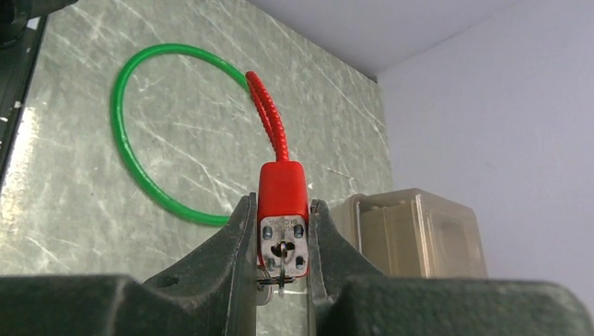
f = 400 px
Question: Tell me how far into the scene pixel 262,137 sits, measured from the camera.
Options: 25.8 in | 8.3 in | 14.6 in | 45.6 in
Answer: 25.8 in

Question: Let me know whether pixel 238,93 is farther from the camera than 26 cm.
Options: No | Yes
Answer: Yes

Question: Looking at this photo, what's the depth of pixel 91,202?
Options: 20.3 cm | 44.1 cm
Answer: 44.1 cm

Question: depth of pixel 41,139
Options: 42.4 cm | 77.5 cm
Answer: 42.4 cm

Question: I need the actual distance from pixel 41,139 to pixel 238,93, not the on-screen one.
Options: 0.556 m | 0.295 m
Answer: 0.295 m

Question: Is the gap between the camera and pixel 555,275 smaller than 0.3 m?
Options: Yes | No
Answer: No

